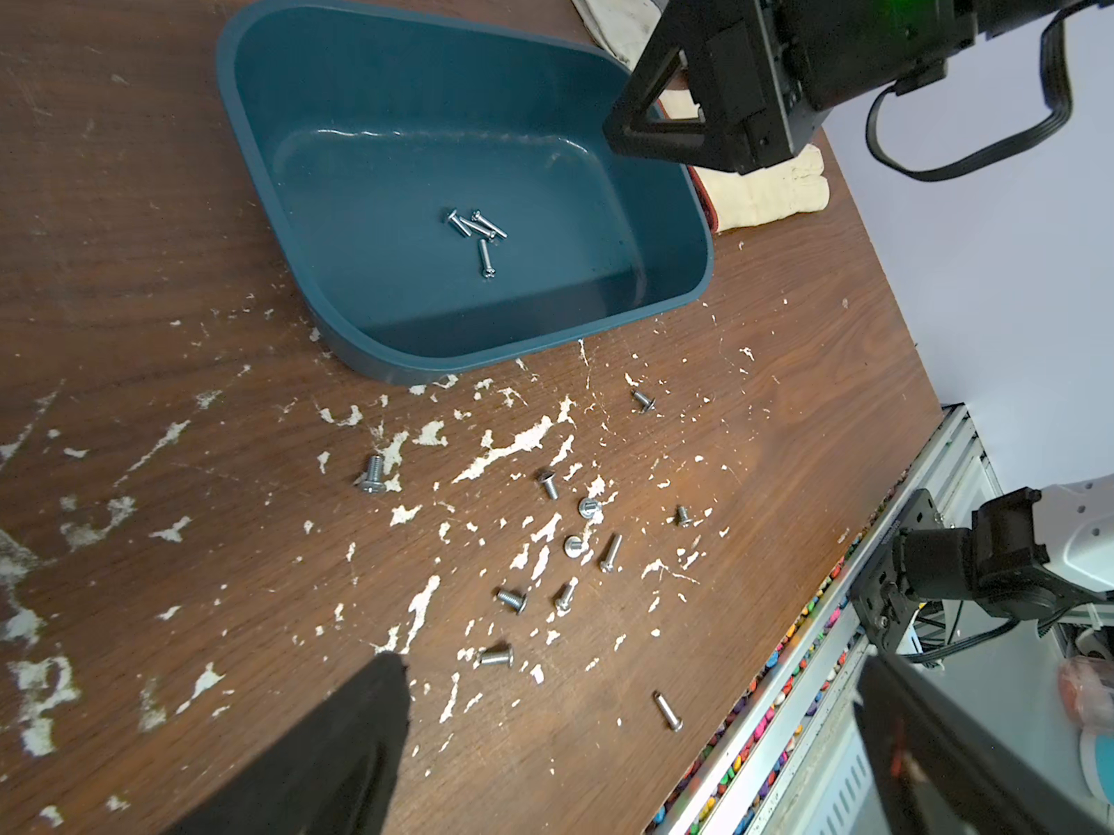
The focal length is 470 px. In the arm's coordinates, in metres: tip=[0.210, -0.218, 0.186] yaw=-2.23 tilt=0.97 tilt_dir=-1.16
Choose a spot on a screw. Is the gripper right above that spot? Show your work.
Screw: pixel (369, 485)
Where the gripper would land: (425, 626)
Offset right in the image ≈ -0.037 m
Offset up in the image ≈ 0.060 m
Image right, in the arm's axes = (cos(yaw), sin(yaw)) = (cos(-2.23), sin(-2.23)) = (-0.612, -0.790)
Image up, in the arm's axes = (-sin(yaw), cos(yaw)) = (0.790, -0.612)
Move = offset right · image right + offset up · image up = -0.037 · (-0.612, -0.790) + 0.060 · (0.790, -0.612) = (0.070, -0.007) m
Goal = tip + move = (0.210, -0.218) + (0.070, -0.007) = (0.280, -0.225) m
Distance to move = √(0.070² + (-0.007)²) = 0.070 m
Lined up (within 0.02 m)? 0.070 ≥ 0.02, so no
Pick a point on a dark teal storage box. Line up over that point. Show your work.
Dark teal storage box: pixel (402, 117)
Where the gripper would land: (425, 626)
Offset right in the image ≈ -0.052 m
Offset up in the image ≈ 0.257 m
Image right, in the arm's axes = (cos(yaw), sin(yaw)) = (cos(-2.23), sin(-2.23)) = (-0.612, -0.790)
Image up, in the arm's axes = (-sin(yaw), cos(yaw)) = (0.790, -0.612)
Move = offset right · image right + offset up · image up = -0.052 · (-0.612, -0.790) + 0.257 · (0.790, -0.612) = (0.235, -0.116) m
Goal = tip + move = (0.210, -0.218) + (0.235, -0.116) = (0.445, -0.334) m
Distance to move = √(0.235² + (-0.116)²) = 0.262 m
Lined up to begin with (within 0.02 m)? 0.262 ≥ 0.02, so no
